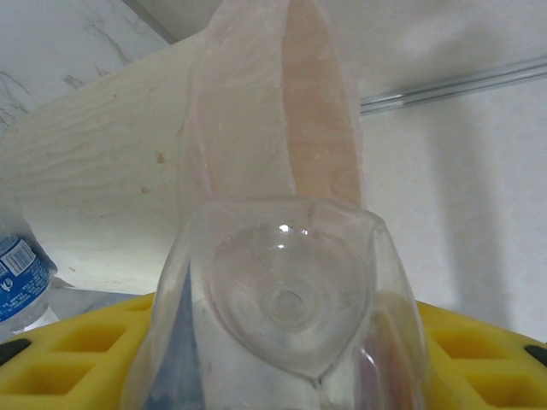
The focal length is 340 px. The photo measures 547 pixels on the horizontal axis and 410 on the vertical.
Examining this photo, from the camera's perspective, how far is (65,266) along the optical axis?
29.3 centimetres

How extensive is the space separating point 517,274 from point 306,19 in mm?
679

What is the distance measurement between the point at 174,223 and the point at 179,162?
0.040 meters

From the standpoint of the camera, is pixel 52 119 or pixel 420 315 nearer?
pixel 420 315

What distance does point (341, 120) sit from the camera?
395mm

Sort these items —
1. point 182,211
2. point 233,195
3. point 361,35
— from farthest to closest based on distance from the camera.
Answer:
point 361,35 > point 182,211 > point 233,195

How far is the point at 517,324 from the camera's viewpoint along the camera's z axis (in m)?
0.658

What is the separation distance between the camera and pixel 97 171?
0.233 meters

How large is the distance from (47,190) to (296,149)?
26.7 cm

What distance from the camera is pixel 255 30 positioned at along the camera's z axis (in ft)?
0.605

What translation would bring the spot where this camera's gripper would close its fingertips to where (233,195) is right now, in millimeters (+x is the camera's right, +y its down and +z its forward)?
(-22, -34, 90)

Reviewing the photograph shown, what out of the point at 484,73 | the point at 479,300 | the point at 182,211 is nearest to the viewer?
the point at 182,211

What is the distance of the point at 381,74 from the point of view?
0.752 m

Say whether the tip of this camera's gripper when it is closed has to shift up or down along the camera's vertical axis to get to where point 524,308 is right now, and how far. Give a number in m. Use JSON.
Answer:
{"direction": "down", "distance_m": 0.180}

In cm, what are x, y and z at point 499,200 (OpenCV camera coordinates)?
(48.8, -0.7, 71.2)

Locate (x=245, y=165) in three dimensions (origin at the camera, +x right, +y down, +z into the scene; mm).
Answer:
(-14, -20, 179)

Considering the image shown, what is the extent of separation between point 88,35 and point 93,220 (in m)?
0.307

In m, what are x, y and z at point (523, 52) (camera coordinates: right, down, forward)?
(0.515, -0.310, 0.679)

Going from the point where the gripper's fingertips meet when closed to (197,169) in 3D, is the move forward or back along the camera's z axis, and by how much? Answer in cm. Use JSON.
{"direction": "forward", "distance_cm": 9.7}

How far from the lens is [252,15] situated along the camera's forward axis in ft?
0.621

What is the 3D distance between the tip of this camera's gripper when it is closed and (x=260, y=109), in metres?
0.111

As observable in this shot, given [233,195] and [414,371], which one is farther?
[233,195]

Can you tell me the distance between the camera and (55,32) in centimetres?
38.1

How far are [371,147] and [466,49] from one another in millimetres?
284

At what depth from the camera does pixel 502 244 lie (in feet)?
2.278

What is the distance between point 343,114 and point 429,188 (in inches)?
18.87
